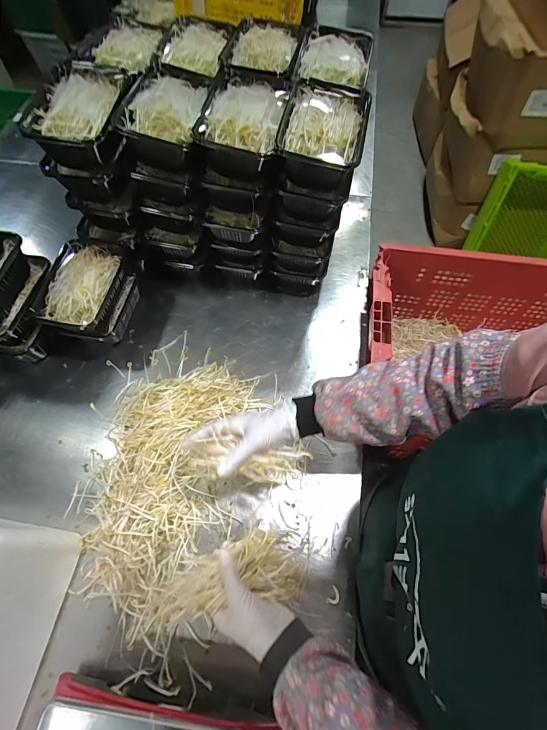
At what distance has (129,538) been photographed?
0.517m

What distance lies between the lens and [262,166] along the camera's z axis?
0.502 metres

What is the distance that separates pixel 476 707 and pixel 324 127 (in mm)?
614

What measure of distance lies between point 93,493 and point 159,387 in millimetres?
199

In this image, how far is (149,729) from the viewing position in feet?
1.199

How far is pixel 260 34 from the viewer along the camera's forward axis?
0.591m

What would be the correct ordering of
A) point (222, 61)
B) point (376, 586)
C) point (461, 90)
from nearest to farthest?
point (376, 586), point (222, 61), point (461, 90)

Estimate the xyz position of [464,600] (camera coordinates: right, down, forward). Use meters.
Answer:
(0.134, 0.165, 0.243)

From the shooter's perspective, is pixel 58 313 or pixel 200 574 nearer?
pixel 200 574

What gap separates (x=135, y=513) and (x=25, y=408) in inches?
12.34

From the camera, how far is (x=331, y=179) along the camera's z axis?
49.9 centimetres

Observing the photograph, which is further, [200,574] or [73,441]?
[73,441]

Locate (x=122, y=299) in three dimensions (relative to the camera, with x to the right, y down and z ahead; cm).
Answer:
(-29.9, -13.0, 68.7)

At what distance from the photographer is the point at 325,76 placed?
554mm

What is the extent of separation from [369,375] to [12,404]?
2.152 ft

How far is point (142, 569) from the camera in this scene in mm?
512

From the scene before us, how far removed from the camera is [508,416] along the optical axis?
263mm

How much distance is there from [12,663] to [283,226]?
70.4 centimetres

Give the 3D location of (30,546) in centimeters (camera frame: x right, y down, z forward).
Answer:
(-29.3, 21.8, 41.6)

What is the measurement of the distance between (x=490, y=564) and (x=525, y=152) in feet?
5.752

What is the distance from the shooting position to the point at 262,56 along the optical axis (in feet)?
1.841

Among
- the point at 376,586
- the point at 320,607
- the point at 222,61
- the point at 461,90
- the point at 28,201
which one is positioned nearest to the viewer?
the point at 376,586

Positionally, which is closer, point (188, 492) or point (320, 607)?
point (320, 607)
